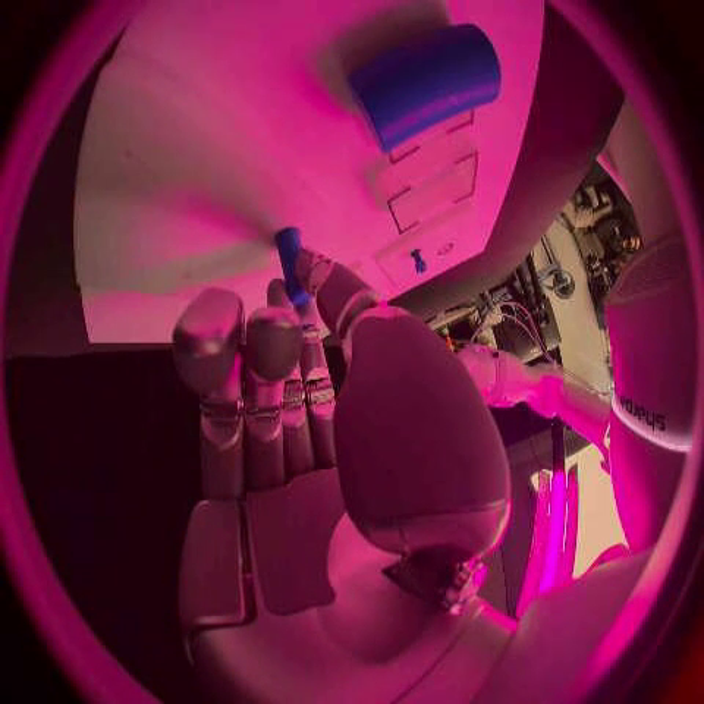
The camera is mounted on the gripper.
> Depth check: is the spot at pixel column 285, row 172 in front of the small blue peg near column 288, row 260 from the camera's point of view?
yes
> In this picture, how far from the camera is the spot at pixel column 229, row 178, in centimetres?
around 7.3 centimetres
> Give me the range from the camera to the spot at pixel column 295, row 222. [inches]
around 4.8 inches
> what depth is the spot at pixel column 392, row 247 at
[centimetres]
around 19.0 centimetres
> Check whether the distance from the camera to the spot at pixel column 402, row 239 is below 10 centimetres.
no
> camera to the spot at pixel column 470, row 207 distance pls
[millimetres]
around 163 millimetres
